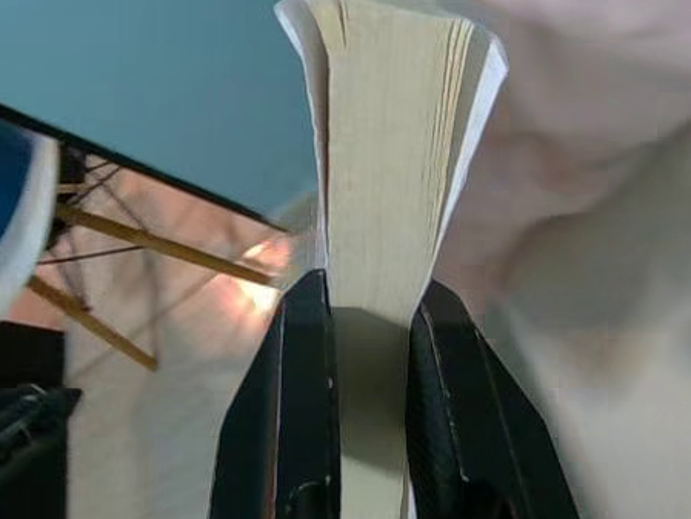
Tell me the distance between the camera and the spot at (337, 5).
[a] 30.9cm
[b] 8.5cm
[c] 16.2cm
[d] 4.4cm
[b] 8.5cm
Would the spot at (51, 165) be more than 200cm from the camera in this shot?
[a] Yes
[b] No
[b] No
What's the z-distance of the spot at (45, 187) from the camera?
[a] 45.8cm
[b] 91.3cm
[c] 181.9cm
[b] 91.3cm
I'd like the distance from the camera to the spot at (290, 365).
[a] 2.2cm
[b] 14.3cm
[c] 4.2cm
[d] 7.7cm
[d] 7.7cm
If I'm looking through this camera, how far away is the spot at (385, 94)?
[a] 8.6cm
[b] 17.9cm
[a] 8.6cm
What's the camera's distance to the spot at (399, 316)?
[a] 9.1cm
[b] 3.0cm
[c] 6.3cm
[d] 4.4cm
[a] 9.1cm
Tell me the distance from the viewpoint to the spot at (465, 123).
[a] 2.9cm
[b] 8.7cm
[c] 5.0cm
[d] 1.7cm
[b] 8.7cm
